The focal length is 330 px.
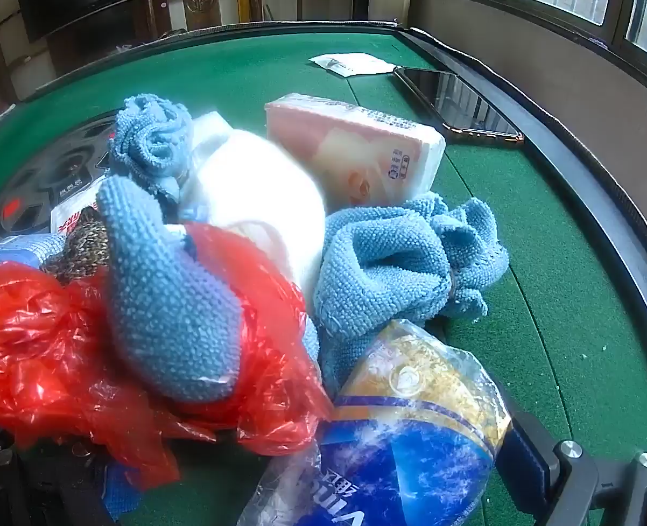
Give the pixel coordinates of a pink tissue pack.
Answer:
[358,151]

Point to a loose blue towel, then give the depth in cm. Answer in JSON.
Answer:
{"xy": [401, 258], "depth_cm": 11.2}

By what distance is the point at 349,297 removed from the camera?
10.2cm

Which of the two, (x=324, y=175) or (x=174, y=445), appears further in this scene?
(x=324, y=175)

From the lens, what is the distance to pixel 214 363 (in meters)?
0.067

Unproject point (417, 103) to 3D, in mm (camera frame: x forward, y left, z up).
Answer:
(250, -79, 136)

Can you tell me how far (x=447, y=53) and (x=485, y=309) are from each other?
1.396 feet

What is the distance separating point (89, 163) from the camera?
20.1 centimetres

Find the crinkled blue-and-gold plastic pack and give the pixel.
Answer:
(375, 468)

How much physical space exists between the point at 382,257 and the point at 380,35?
51.2 cm

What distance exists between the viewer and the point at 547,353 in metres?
0.121

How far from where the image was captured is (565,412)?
0.103m

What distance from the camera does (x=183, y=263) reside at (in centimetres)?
6.5

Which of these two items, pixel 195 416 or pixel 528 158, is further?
pixel 528 158

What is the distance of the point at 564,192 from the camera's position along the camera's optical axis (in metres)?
0.194

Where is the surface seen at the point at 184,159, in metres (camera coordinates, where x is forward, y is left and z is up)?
(0.090, 0.041, 0.031)

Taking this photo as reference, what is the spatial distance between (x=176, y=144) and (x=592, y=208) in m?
0.246

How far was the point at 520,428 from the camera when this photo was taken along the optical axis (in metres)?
0.072

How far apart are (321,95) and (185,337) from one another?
9.85 inches

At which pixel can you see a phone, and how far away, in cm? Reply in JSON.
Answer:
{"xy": [457, 100], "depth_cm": 24.7}

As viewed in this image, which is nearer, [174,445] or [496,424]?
[496,424]
